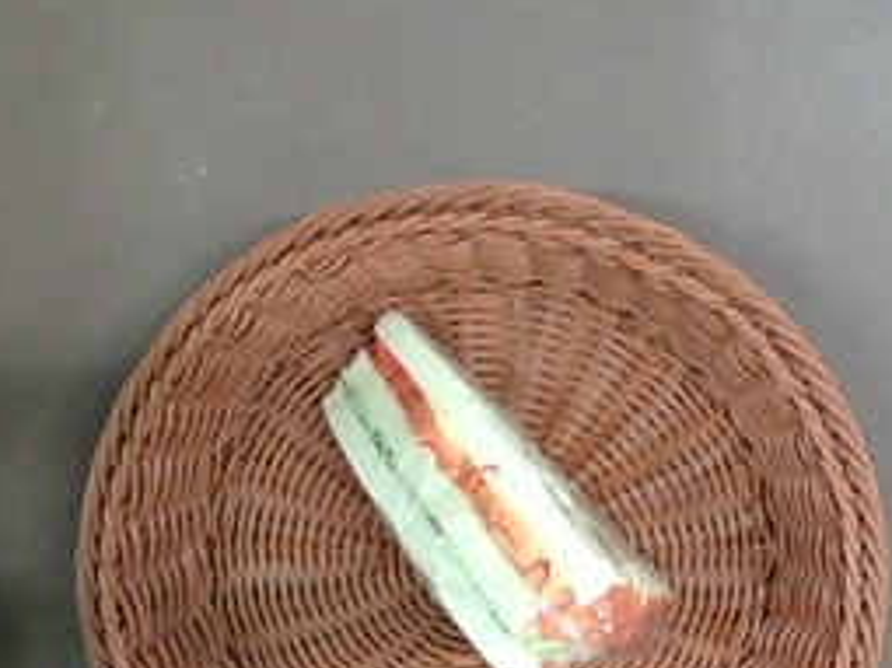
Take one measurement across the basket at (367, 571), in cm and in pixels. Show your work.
Physical size ≈ 29.0 cm
Opposite edges: (82, 571), (886, 571)
Apparent size = 886 - 82 = 804 px
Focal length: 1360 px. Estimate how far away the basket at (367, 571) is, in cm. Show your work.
Depth = focal length · physical size / apparent size = 1360 · 29.0 / 804 = 49.1 cm
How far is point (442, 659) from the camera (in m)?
0.54
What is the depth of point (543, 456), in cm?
47.8
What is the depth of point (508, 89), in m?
0.51
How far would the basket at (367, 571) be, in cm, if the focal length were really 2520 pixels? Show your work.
Depth = focal length · physical size / apparent size = 2520 · 29.0 / 804 = 90.9 cm
